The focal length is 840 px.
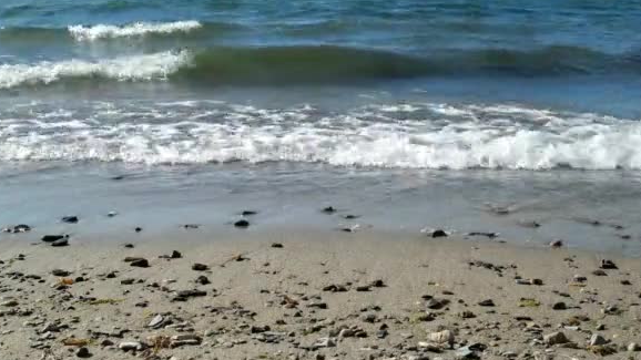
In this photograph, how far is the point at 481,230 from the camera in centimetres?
664

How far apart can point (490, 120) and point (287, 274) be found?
18.6 ft

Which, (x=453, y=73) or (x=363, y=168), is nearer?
(x=363, y=168)

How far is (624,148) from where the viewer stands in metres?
8.96

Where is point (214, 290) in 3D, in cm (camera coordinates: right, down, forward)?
(-68, 71, 540)

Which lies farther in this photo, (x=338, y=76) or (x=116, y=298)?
(x=338, y=76)

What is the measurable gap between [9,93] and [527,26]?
1117 centimetres

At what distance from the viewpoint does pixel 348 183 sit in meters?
7.97

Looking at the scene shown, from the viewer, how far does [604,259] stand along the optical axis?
598 centimetres

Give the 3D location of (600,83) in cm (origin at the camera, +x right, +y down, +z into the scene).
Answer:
(458, -158, 1381)

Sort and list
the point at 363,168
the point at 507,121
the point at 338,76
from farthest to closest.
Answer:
the point at 338,76
the point at 507,121
the point at 363,168

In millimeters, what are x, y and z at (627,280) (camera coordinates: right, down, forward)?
(2033, 669, 5588)

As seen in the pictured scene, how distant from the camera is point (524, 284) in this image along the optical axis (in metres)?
5.51

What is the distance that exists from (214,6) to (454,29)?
6.29 m

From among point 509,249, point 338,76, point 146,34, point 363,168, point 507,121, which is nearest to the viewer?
point 509,249

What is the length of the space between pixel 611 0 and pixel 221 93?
40.4 feet

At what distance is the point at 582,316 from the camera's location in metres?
4.93

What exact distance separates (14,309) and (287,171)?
380 centimetres

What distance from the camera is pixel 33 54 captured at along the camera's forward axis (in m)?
16.9

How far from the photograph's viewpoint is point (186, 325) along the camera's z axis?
4782mm

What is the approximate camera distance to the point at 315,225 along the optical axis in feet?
22.2

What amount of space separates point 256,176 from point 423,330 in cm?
387

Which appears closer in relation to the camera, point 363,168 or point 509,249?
point 509,249
